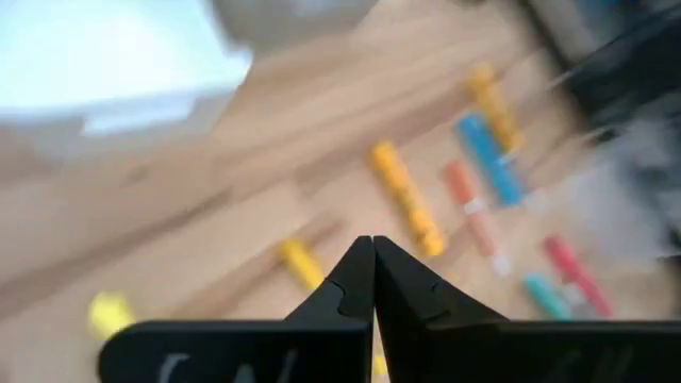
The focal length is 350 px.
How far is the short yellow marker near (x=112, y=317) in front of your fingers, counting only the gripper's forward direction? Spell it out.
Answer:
seventy-three millimetres
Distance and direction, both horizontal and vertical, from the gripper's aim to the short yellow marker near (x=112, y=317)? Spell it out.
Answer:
one hundred fifty-one millimetres to the left / eighty-six millimetres down
